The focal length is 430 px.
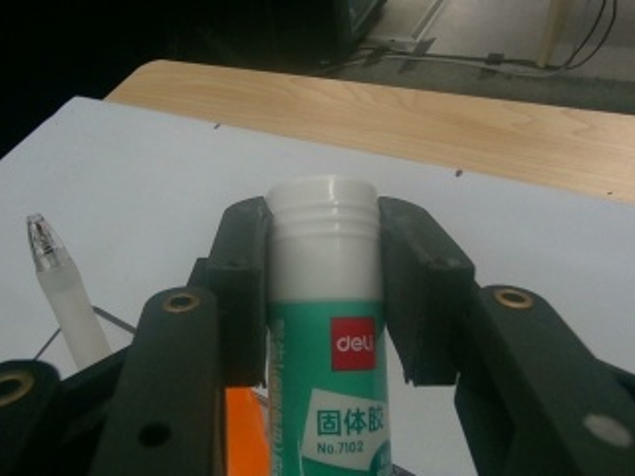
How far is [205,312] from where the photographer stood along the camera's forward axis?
0.226 ft

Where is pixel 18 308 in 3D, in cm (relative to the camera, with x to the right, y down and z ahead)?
(-20.4, 4.8, 28.1)

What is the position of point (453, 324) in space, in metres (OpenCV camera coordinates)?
(0.024, 0.015, 0.077)

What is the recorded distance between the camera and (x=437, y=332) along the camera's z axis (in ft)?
0.254

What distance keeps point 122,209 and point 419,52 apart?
1.494 metres

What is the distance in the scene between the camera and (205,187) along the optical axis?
0.319m

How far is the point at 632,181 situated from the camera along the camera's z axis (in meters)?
0.278

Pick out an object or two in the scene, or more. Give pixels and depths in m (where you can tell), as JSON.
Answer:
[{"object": "translucent pen", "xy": [64, 292], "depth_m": 0.128}, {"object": "glue stick", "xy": [328, 298]}]

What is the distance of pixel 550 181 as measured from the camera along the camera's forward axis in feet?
0.951

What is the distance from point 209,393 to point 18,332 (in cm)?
28.4

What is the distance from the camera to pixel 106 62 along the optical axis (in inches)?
39.21

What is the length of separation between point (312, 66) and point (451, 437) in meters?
1.494

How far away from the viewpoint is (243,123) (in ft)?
1.283

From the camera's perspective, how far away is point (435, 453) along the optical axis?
0.616 ft

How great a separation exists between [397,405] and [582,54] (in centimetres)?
156.0

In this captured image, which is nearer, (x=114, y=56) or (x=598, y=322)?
(x=598, y=322)

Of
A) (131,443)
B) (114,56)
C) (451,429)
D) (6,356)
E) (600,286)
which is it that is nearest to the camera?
(131,443)

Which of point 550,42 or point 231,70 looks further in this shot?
point 550,42
